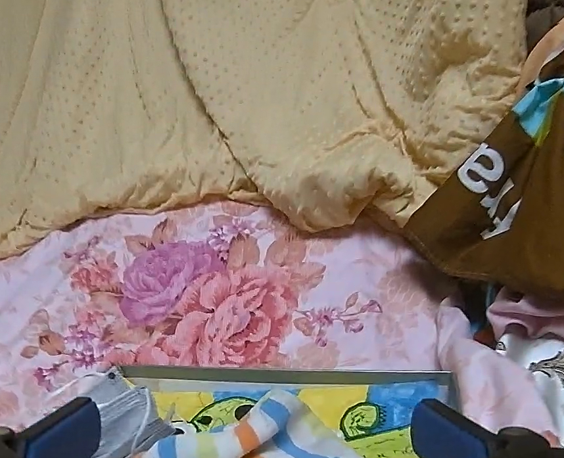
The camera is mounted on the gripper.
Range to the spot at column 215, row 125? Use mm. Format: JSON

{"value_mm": 760}

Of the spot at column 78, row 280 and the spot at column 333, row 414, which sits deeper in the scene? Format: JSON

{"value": "spot at column 78, row 280"}

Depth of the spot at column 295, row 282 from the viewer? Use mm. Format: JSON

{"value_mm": 581}

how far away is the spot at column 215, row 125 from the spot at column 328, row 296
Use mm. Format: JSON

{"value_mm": 350}

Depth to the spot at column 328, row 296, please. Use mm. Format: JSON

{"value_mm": 565}

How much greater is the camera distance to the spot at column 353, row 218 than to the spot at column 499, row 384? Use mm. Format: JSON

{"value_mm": 249}

